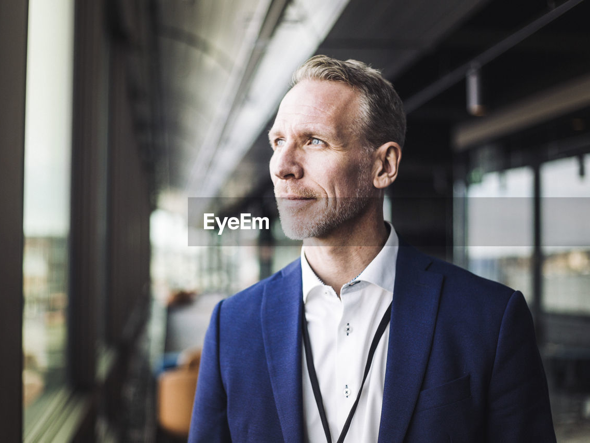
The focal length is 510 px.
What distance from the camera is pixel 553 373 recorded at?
5534mm

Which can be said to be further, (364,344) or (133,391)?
(133,391)

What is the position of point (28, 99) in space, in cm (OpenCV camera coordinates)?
(-116, -53, 222)

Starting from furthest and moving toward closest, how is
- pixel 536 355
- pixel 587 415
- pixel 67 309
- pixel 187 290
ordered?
1. pixel 587 415
2. pixel 67 309
3. pixel 187 290
4. pixel 536 355

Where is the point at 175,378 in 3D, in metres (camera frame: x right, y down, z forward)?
(-0.59, 0.78, 2.53)

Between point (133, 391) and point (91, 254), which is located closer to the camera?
point (91, 254)

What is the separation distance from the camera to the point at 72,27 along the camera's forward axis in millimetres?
3051

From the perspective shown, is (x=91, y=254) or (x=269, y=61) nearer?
(x=269, y=61)

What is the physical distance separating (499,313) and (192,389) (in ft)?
5.35

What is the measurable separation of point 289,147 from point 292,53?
470mm

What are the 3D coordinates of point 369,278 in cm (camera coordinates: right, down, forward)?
(17, 13, 116)

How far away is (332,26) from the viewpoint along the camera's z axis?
1493mm

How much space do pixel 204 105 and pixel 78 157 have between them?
997 millimetres

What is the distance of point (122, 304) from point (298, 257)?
536 cm

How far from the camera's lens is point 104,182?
4926 mm

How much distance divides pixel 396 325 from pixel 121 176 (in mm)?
5088

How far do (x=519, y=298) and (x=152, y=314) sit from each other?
5883 millimetres

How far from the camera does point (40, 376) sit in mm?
2484

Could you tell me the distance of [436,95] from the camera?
4.05 metres

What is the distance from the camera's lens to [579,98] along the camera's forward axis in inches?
179

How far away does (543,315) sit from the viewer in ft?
19.2

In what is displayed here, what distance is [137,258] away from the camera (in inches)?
311

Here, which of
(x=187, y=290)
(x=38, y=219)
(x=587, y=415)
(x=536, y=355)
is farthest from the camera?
(x=587, y=415)
